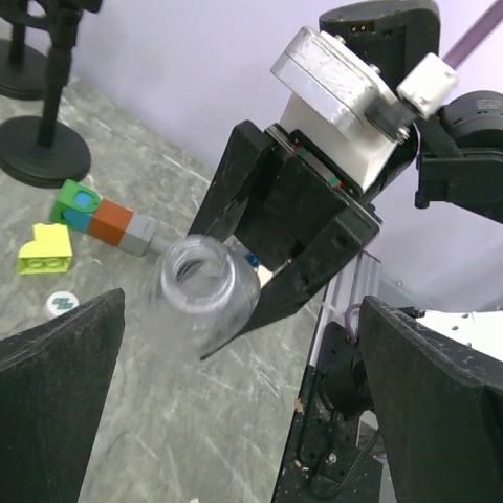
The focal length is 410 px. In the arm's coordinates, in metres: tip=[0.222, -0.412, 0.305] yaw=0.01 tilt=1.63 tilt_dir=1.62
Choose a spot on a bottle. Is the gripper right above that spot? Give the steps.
Bottle: pixel (203, 288)
Going straight down, the gripper lands at: (85, 484)
Error right in the image ≈ -0.008 m, after correcting for the viewing angle (in raw pixels, the point is right of the landing spot)
Error up in the image ≈ 0.017 m
Image right, in the arm's axes = (cos(yaw), sin(yaw)) = (cos(0.01), sin(0.01)) = (1.000, 0.010)
Image up, in the arm's axes = (-sin(yaw), cos(yaw)) = (-0.010, 1.000)
Move = error right × image right + error up × image up = -0.008 × (1.000, 0.010) + 0.017 × (-0.010, 1.000) = (-0.008, 0.017) m
Goal = tip + move = (0.222, -0.412) + (-0.008, 0.017) = (0.214, -0.395) m
Distance to move = √((-0.008)² + 0.017²) = 0.019 m
Lined up (within 0.02 m)? 0.019 < 0.02, so yes
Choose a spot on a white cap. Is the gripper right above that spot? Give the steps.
White cap: pixel (62, 301)
Going straight down, the gripper lands at: (85, 484)
Error right in the image ≈ -0.070 m
Error up in the image ≈ 0.148 m
Image right, in the arm's axes = (cos(yaw), sin(yaw)) = (cos(0.01), sin(0.01)) = (1.000, 0.010)
Image up, in the arm's axes = (-sin(yaw), cos(yaw)) = (-0.010, 1.000)
Move = error right × image right + error up × image up = -0.070 × (1.000, 0.010) + 0.148 × (-0.010, 1.000) = (-0.071, 0.147) m
Goal = tip + move = (0.222, -0.412) + (-0.071, 0.147) = (0.151, -0.265) m
Distance to move = √((-0.071)² + 0.147²) = 0.163 m
Lined up (within 0.02 m)? 0.163 ≥ 0.02, so no
